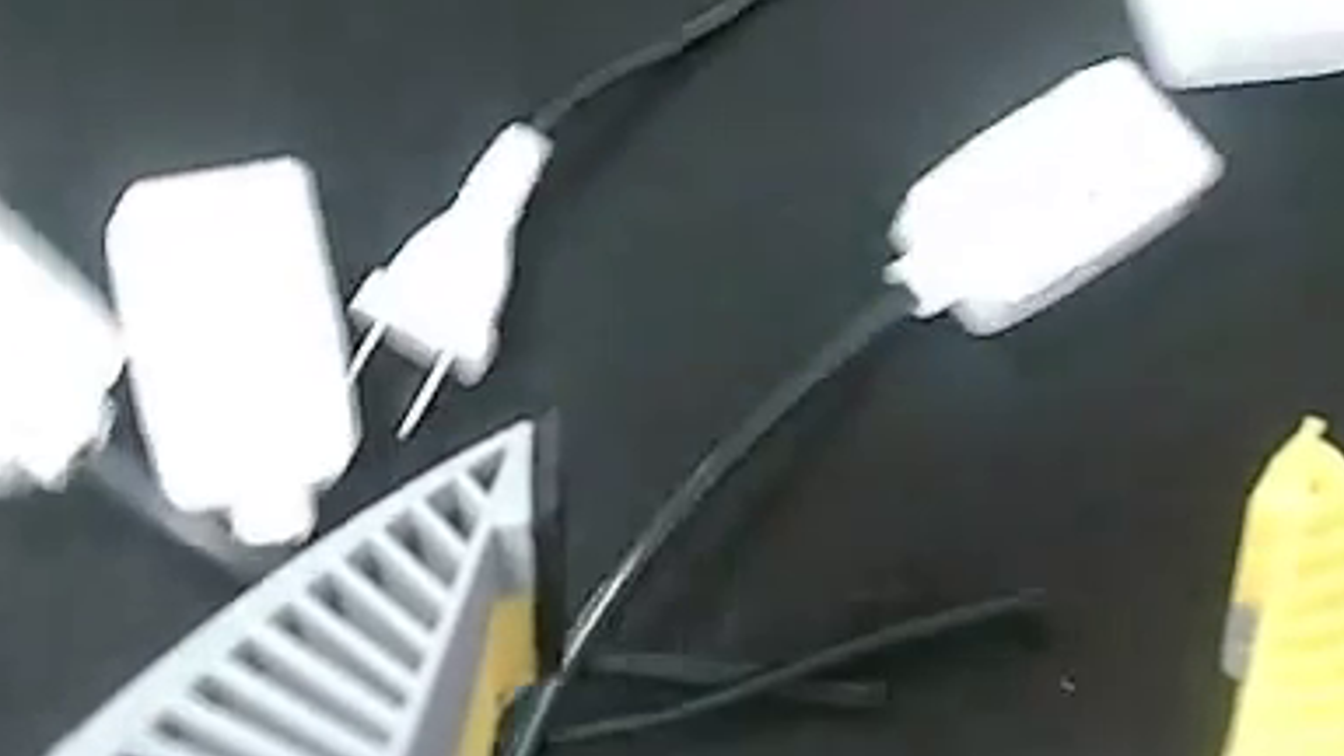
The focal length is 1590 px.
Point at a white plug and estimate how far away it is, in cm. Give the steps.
Position in the image: (1051, 194)
Endpoints: (912, 288), (1177, 112)
Size in pixels = √((1177 - 912)² + (288 - 112)²) = 318 px
Physical size ≈ 5.9 cm
Depth = focal length × physical size / size in pixels = 1590 × 5.9 / 318 = 29.5 cm
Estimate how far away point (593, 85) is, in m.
0.294
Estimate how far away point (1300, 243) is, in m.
0.298
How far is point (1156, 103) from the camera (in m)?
0.287
